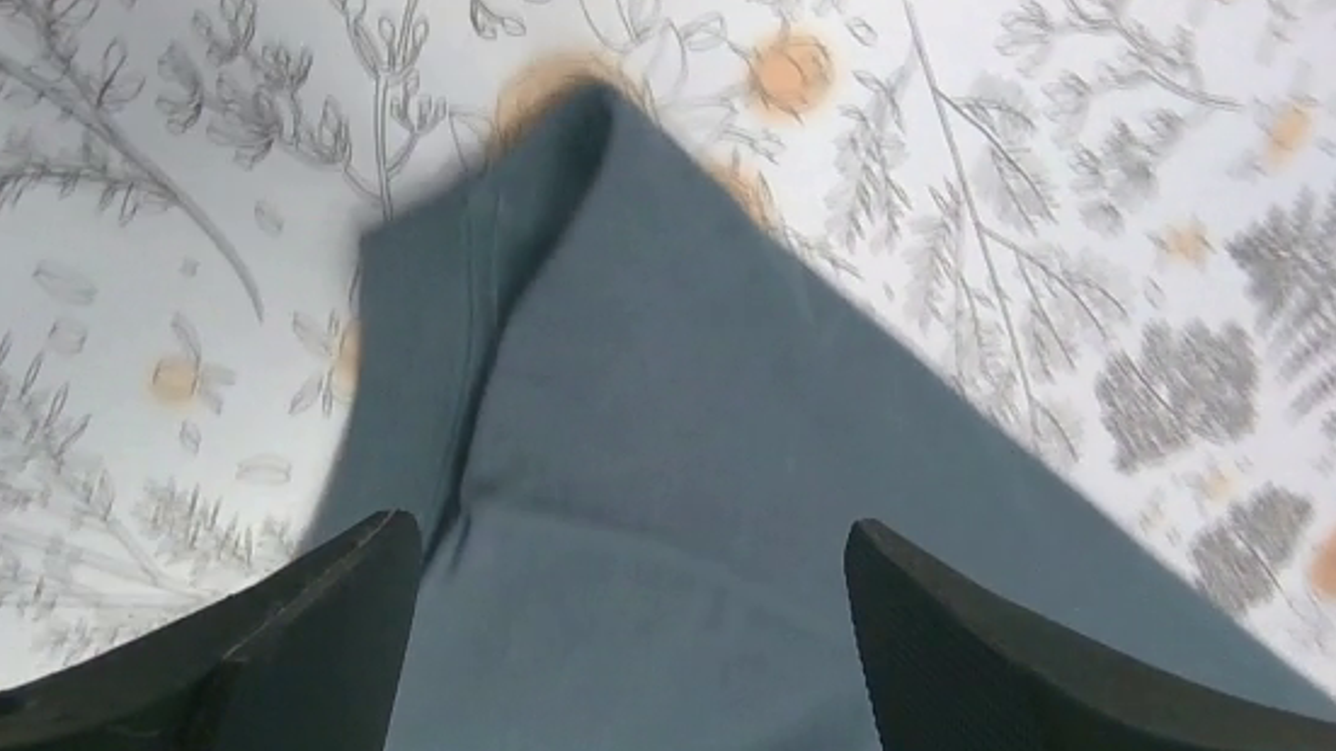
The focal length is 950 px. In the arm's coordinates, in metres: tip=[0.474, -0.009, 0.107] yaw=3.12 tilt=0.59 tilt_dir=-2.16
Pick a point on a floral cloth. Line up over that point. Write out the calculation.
Floral cloth: pixel (1075, 98)
Where the gripper would land: (500, 359)
Error right in the image: about 0.158 m
Error up in the image: about 0.057 m
Image right, in the arm's axes = (cos(yaw), sin(yaw)) = (cos(3.12), sin(3.12)) = (-1.000, 0.022)
Image up, in the arm's axes = (-sin(yaw), cos(yaw)) = (-0.022, -1.000)
Move = error right * image right + error up * image up = 0.158 * (-1.000, 0.022) + 0.057 * (-0.022, -1.000) = (-0.159, -0.054) m
Target = tip + move = (0.474, -0.009) + (-0.159, -0.054) = (0.315, -0.063) m
Length of the move = sqrt((-0.159)^2 + (-0.054)^2) = 0.168 m
Lined up before the move (within 0.02 m)? 0.168 >= 0.02, so no
